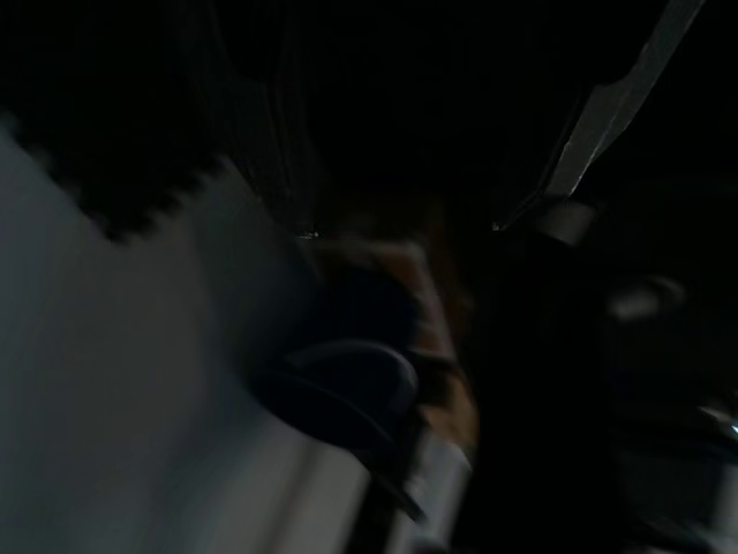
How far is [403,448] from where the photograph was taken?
0.92m

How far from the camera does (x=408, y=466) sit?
3.173 feet

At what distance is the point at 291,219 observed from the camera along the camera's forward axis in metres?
0.10

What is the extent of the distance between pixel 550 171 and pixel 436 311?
2.573 feet

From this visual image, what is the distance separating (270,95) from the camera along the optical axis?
0.240 ft

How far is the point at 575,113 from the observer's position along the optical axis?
0.236 ft

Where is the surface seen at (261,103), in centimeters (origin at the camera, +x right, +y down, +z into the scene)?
(-1.7, -2.9, 7.3)

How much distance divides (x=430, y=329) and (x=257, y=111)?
82.3 cm

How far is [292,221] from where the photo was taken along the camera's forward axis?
0.338 ft

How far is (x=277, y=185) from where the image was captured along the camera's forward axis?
0.289 feet

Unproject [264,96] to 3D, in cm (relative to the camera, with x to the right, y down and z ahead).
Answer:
(-1.6, -3.0, 7.3)

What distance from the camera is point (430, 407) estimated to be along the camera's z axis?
89.6 cm

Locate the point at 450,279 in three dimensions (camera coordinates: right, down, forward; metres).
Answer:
(0.155, -0.008, 0.871)

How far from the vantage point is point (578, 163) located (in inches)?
3.18
